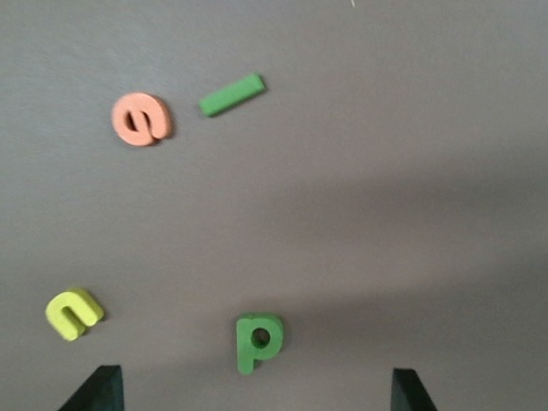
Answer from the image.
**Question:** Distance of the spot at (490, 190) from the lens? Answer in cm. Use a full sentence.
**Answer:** Measured from the camera, the spot at (490, 190) is 22.5 cm away.

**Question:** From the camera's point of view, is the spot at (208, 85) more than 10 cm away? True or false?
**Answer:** true

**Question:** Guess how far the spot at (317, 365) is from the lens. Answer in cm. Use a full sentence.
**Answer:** The photo places the spot at (317, 365) at a depth of 24.7 cm.

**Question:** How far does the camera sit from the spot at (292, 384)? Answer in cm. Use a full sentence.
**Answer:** The z-distance from the camera to the spot at (292, 384) is 25.0 cm.

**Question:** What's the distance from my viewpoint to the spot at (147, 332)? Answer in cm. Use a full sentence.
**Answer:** The spot at (147, 332) is at a depth of 25.1 cm.

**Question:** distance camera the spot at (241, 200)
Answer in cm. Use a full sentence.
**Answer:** The spot at (241, 200) has a depth from the camera of 23.5 cm.

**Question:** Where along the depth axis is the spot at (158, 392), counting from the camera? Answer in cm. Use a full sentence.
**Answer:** The spot at (158, 392) is at a depth of 25.6 cm.

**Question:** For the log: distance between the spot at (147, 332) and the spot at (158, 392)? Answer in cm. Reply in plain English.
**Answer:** Straight-line distance, the spot at (147, 332) to the spot at (158, 392): 3.6 cm.

